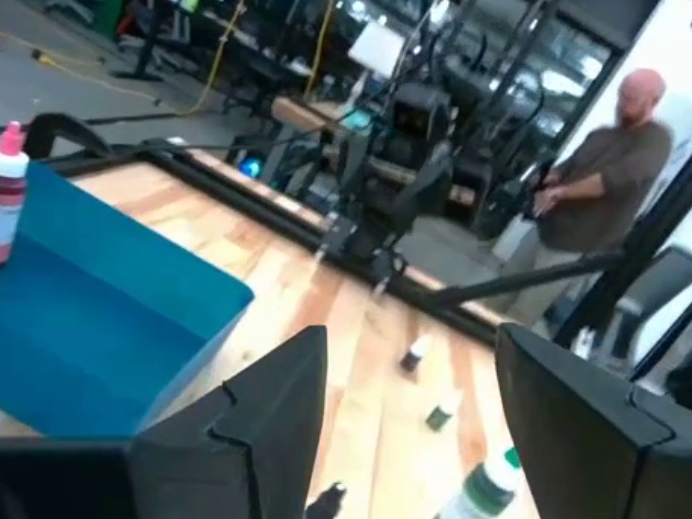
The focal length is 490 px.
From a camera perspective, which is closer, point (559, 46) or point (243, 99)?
point (559, 46)

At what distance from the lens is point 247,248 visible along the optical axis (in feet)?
2.257

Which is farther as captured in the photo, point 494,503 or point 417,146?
point 417,146

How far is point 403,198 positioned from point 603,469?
41.5 cm

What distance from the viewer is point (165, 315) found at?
1.540ft

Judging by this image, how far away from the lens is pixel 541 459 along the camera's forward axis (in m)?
0.082

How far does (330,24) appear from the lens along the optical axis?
4.030 m

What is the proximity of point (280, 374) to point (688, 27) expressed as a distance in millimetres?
4641

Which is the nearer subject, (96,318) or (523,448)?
(523,448)

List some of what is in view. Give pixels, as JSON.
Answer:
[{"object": "person", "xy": [615, 159]}]

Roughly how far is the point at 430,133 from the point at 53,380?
39.0cm

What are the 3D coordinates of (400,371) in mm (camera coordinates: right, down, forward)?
(67, 136, 595)

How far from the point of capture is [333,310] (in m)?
0.647

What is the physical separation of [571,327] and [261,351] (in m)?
0.519

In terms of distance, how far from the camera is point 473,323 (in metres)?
0.818

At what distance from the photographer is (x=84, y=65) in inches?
152.04

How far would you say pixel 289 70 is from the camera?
420.3 cm

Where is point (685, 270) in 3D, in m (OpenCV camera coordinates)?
(1.799, 0.056, 2.489)
